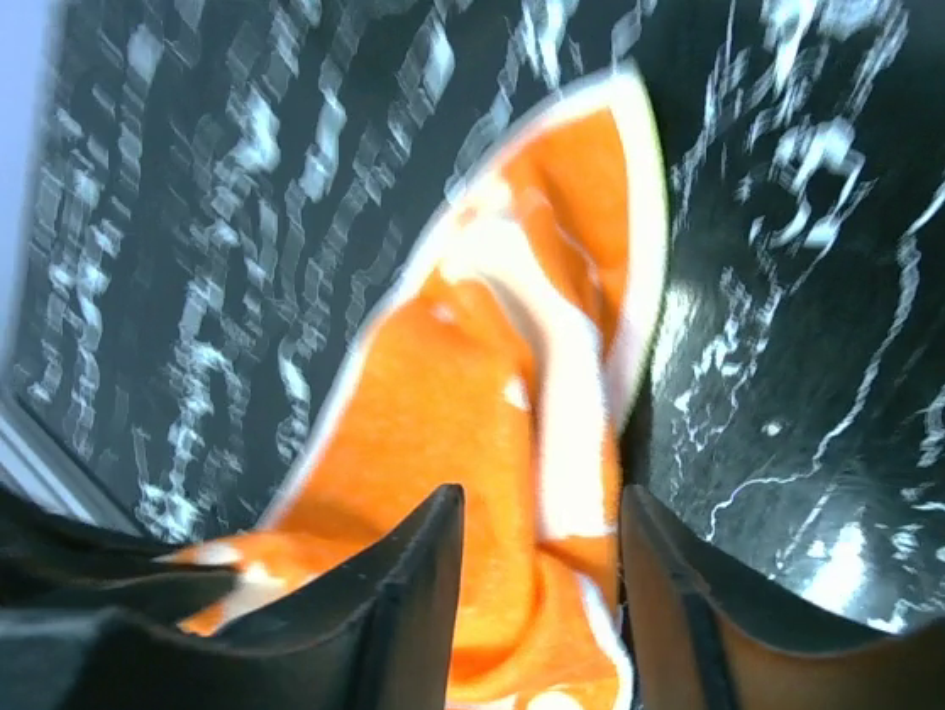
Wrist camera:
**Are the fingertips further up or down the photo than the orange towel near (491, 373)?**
down

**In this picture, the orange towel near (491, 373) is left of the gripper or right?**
left

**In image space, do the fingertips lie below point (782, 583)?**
no

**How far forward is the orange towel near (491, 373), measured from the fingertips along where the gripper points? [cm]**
10.5 centimetres

